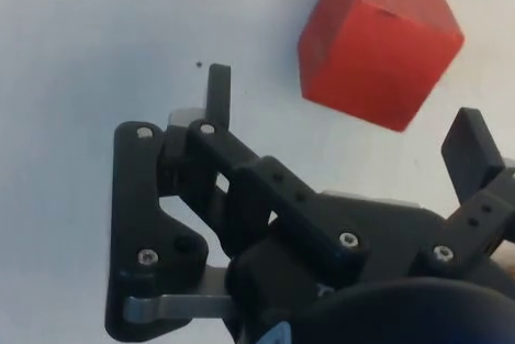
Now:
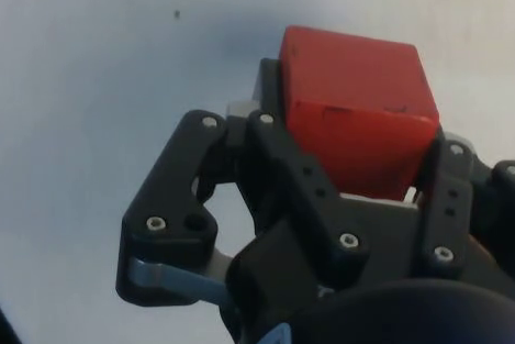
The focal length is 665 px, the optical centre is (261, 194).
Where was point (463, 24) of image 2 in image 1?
[475, 83]
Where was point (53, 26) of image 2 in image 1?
[76, 79]
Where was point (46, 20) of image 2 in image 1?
[70, 73]
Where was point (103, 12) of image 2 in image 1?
[127, 67]
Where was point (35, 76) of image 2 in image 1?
[54, 126]
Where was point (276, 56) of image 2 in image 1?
hidden
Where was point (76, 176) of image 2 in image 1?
[87, 224]
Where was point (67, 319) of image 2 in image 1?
out of view
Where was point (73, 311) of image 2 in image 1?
out of view
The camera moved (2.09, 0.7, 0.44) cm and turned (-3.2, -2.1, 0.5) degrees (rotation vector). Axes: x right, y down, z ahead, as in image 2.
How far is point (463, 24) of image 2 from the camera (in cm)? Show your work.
In image 1: (475, 83)
Lens distortion: small
Without the rotation = (475, 83) rotated by (3.2, 2.1, -0.5) degrees = (504, 41)
Shift in x = 504 - 463 = 41 px
Pixels from centre = 504 - 261 = 243 px
Depth = (focal length * move right - pixels from centre * move ahead) / shift = (665 * 2.09 - 243 * 0.44) / 41 = (1389.85 - 106.92) / 41 = 1282.93 / 41 = 31.3 cm
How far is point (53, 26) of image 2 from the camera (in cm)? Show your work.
In image 1: (76, 79)
Lens distortion: small
Without the rotation = (76, 79) rotated by (3.2, 2.1, -0.5) degrees = (99, 43)
Shift in x = 99 - 53 = 46 px
Pixels from centre = 99 - 261 = -162 px
Depth = (focal length * move right - pixels from centre * move ahead) / shift = (665 * 2.09 - (-162) * 0.44) / 46 = (1389.85 - (-71.28)) / 46 = 1461.13 / 46 = 31.8 cm
